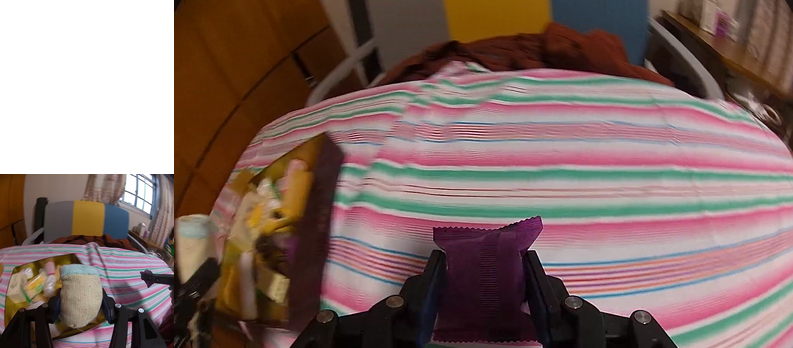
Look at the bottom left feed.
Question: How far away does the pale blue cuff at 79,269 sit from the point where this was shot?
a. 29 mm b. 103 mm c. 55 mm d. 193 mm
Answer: b

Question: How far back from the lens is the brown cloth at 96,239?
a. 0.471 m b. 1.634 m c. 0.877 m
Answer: c

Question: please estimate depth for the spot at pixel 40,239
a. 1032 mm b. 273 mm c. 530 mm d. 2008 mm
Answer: a

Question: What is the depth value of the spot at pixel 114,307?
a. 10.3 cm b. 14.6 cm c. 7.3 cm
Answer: c

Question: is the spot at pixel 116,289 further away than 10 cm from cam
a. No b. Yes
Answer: b

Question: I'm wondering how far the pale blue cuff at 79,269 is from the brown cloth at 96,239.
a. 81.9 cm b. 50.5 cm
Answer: a

